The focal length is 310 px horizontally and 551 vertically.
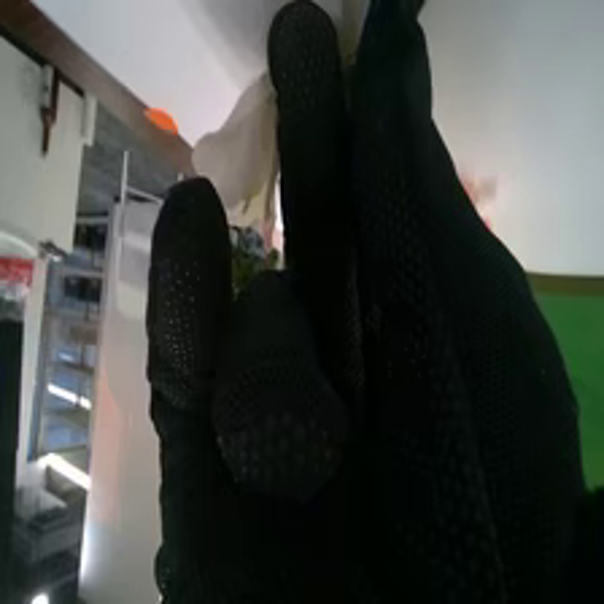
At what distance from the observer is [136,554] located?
2.657 meters

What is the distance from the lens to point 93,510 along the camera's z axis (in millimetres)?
2821

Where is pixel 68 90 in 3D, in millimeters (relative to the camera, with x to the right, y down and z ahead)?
(-1322, -661, 1689)

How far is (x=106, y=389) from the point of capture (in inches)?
113.69

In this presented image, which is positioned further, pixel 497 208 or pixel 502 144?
pixel 497 208

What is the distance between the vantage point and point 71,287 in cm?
353.0

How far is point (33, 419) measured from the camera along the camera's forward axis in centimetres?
352.9

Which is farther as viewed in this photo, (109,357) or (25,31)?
(109,357)

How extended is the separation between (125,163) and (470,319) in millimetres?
2783

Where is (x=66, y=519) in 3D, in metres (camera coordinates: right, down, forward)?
(-2.732, 1.408, 3.452)

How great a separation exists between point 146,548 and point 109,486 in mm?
523

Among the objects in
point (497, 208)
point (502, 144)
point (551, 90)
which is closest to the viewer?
point (551, 90)

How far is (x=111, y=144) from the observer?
220.5 centimetres

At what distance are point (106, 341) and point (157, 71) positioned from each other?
11.060 ft

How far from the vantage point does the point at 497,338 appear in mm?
64

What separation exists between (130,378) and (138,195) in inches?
37.90

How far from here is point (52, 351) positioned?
3552 millimetres

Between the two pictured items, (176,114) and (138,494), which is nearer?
(176,114)

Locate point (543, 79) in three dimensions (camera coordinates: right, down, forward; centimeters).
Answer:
(8.1, -4.2, 10.2)

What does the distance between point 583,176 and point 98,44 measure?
0.712 ft

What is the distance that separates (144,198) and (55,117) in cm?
115.1

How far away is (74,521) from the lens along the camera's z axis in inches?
136.37

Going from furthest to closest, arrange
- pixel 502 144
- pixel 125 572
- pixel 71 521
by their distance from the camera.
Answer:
pixel 71 521 → pixel 125 572 → pixel 502 144
